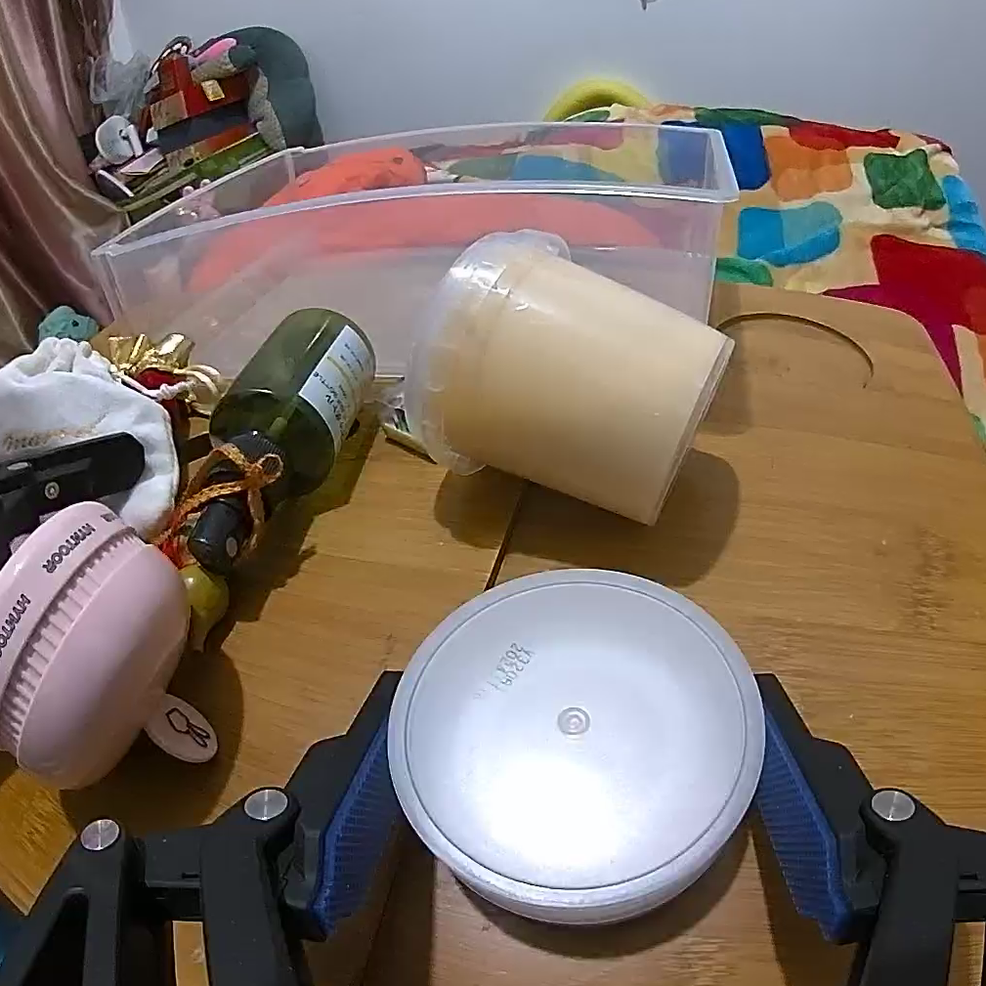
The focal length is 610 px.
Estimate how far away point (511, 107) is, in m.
1.380
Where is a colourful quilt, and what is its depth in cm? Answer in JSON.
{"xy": [925, 210], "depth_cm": 51.5}
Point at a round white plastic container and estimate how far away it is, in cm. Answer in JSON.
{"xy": [575, 748], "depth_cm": 9.2}
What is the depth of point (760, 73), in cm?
116.9
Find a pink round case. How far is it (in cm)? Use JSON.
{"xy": [66, 640], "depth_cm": 7.7}
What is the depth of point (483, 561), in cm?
15.5
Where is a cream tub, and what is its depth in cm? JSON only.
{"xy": [575, 386], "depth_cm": 12.9}
